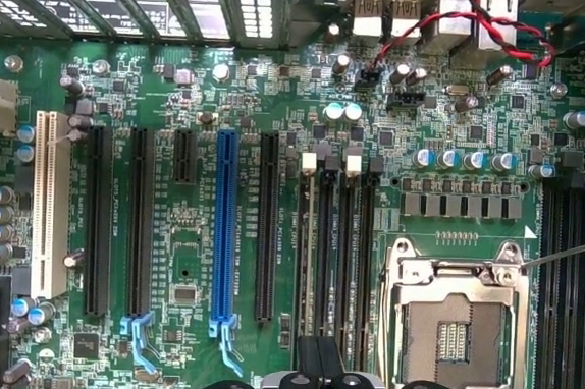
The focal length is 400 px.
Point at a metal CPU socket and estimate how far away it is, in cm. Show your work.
Pixel: (457, 326)
Opposite edges: (380, 324), (527, 328)
Apparent size = sqrt((527 - 380)^2 + (328 - 324)^2) = 147 px
True size: about 7.7 cm
Depth = focal length * true size / apparent size = 400 * 7.7 / 147 = 21.0 cm
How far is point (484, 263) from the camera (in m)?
0.20
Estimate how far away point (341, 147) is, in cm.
20.1
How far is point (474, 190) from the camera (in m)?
0.20
